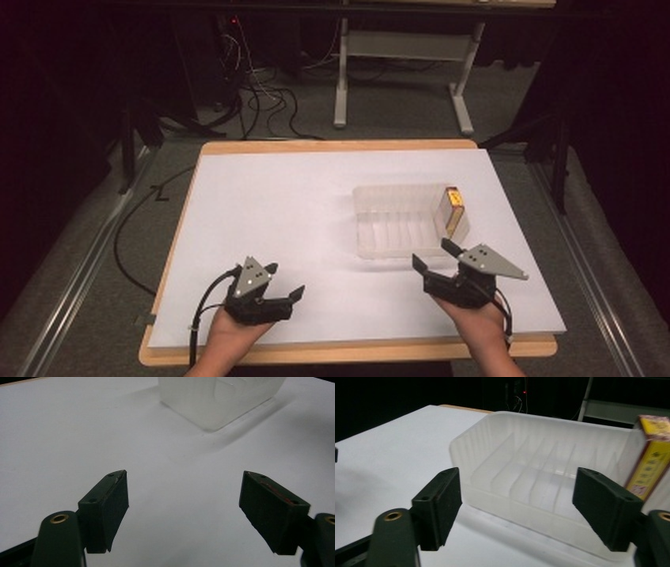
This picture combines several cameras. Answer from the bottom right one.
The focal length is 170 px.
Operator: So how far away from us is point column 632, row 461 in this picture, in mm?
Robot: 160 mm.
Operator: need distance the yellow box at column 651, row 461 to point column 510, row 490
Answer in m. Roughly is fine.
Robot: 0.13 m.
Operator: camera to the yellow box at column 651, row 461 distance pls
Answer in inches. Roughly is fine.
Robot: 6 in.
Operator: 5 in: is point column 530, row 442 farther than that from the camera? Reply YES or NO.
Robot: YES.
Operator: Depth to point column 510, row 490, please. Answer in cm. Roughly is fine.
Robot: 19 cm.
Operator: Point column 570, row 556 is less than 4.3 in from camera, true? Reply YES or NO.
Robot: NO.
